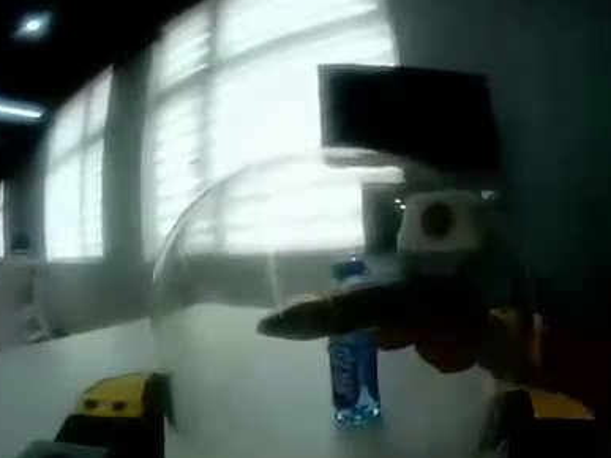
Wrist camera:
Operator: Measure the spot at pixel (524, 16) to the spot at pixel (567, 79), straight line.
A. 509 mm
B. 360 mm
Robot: B
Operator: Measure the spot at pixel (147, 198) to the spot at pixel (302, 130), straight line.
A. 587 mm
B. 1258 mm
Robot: B
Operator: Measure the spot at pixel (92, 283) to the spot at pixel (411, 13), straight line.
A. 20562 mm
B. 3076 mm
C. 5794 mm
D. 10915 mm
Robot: B
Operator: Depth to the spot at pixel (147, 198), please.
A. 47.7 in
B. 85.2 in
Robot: B
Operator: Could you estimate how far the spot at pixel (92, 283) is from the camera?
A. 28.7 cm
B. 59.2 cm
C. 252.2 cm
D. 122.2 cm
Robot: C
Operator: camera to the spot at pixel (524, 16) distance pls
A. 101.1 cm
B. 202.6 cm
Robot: A
